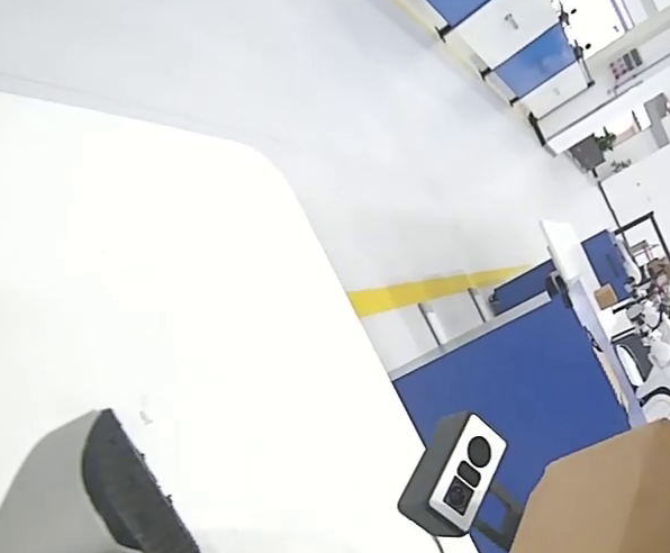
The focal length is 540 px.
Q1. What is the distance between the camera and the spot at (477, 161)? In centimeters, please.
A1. about 435.3 cm

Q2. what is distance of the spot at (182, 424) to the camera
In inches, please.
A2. about 15.0 in

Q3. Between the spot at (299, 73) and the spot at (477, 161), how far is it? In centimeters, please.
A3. about 209.8 cm

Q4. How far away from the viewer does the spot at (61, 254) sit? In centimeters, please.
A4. about 39.0 cm

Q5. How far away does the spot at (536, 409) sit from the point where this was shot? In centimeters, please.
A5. about 103.3 cm

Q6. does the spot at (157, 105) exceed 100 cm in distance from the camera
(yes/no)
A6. yes

